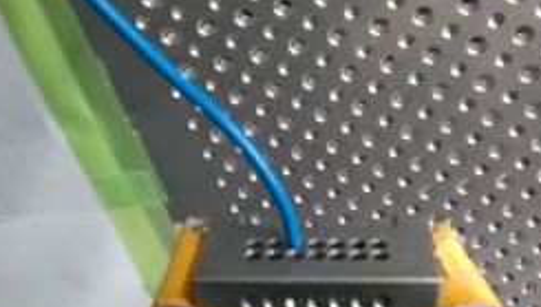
how far away is pixel [54, 292] from pixel [248, 113]
Use cm. Digits only.
23
distance from camera to pixel [248, 113], in cm? Digits only.
35
Checking: how far is pixel [38, 23] from pixel [290, 126], in cm? Digits only.
14
Which object, pixel [524, 131] or pixel [160, 213], has more distance to the camera?
pixel [160, 213]
How far is pixel [290, 126] from me, looking through this camera, in cm? Digits only.
35
What is the distance between the camera and pixel [54, 292], in cm? Digits only.
48
